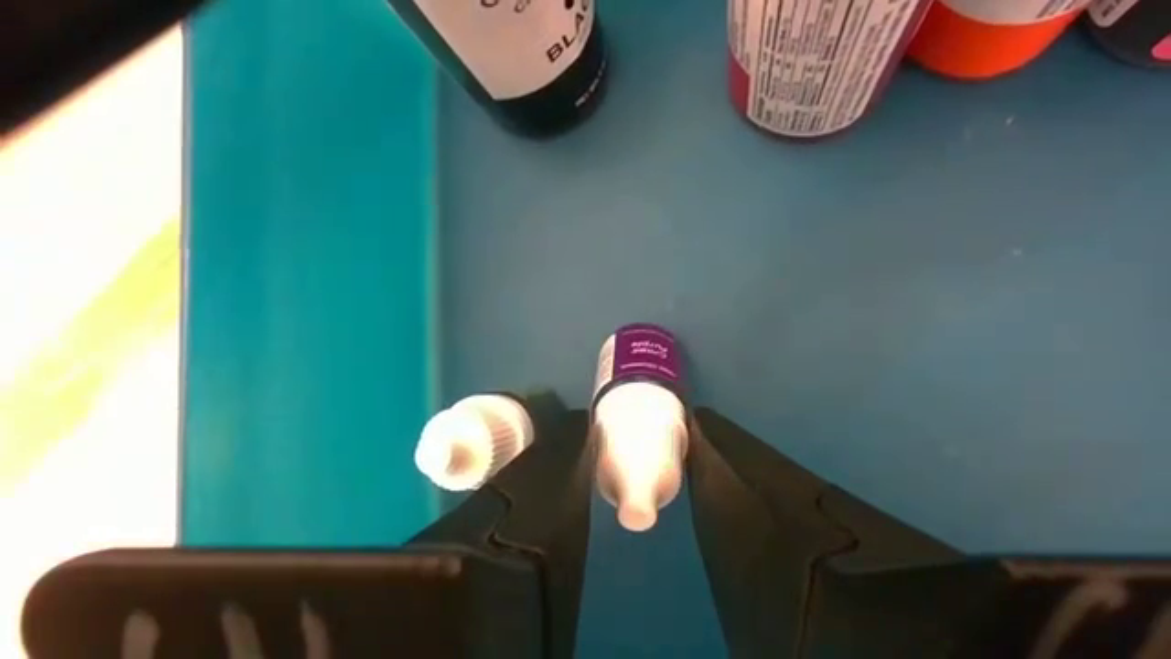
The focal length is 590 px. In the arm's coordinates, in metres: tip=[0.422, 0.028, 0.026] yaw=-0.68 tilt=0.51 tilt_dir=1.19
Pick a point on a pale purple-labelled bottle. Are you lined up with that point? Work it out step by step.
Pale purple-labelled bottle: pixel (637, 421)
Where the gripper would land: (644, 438)
Gap right in the image ≈ 0.000 m
Gap up in the image ≈ 0.004 m
Image right, in the arm's axes = (cos(yaw), sin(yaw)) = (cos(-0.68), sin(-0.68)) = (0.778, -0.629)
Image up, in the arm's axes = (-sin(yaw), cos(yaw)) = (0.629, 0.778)
Move = gap right · image right + gap up · image up = 0.000 · (0.778, -0.629) + 0.004 · (0.629, 0.778) = (0.003, 0.003) m
Target = tip + move = (0.422, 0.028) + (0.003, 0.003) = (0.425, 0.031) m
Distance to move = √(0.003² + 0.003²) = 0.004 m
Lined up (within 0.02 m)? 0.004 < 0.02, so yes
